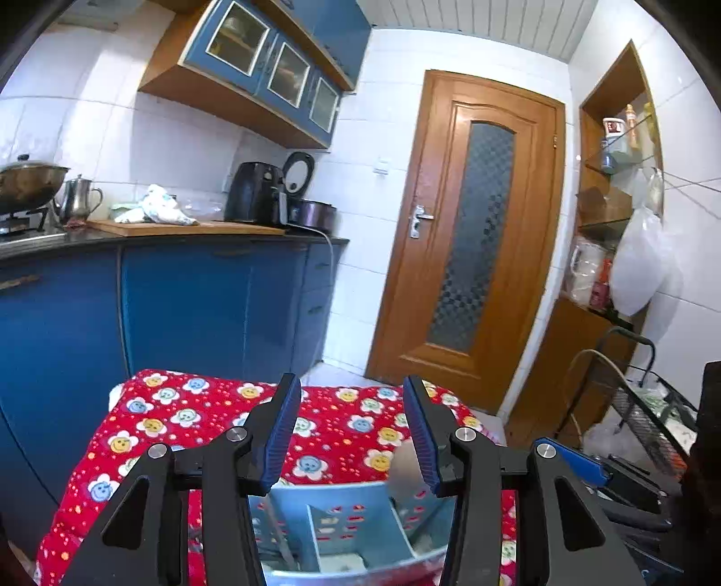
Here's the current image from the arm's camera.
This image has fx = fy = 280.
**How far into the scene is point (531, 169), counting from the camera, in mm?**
Around 1130 millimeters.

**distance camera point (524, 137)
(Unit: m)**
Around 1.097 meters.

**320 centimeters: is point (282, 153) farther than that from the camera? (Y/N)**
N.

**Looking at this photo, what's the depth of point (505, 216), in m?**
Around 1.243 meters.

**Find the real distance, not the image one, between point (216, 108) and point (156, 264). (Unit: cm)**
Around 84.9 centimeters.

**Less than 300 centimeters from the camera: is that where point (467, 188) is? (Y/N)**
Y.

